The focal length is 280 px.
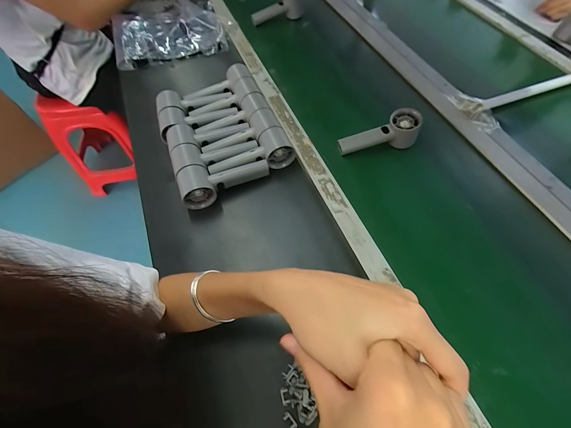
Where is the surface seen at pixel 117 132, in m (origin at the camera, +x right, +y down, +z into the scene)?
(-0.669, -0.325, 1.101)

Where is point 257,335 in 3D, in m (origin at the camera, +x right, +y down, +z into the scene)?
(-0.044, 0.192, 0.435)

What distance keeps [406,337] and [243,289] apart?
0.126m

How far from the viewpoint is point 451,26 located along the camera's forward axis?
3.324 feet

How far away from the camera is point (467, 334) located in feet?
1.261

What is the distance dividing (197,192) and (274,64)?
0.446 meters

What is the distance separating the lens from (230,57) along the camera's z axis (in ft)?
2.315

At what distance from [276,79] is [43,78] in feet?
2.532

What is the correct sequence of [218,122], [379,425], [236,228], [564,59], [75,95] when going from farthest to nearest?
[75,95] > [564,59] > [218,122] > [236,228] > [379,425]

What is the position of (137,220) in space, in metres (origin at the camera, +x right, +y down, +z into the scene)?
(-0.800, 0.034, 1.500)

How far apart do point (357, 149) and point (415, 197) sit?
0.488ft

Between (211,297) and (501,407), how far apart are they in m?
0.381

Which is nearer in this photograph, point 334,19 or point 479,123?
point 479,123

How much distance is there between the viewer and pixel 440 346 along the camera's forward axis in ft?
0.516

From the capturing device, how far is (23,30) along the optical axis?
0.743 m

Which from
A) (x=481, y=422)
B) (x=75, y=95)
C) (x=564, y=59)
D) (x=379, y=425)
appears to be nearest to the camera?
(x=379, y=425)

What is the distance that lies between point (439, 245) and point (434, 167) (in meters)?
0.160

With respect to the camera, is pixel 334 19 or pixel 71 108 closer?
pixel 334 19

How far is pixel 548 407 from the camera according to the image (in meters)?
0.337

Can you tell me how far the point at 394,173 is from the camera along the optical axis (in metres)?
0.555

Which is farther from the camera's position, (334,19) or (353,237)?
(334,19)

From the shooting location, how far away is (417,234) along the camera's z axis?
0.537 meters

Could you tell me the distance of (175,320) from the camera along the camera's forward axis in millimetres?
333
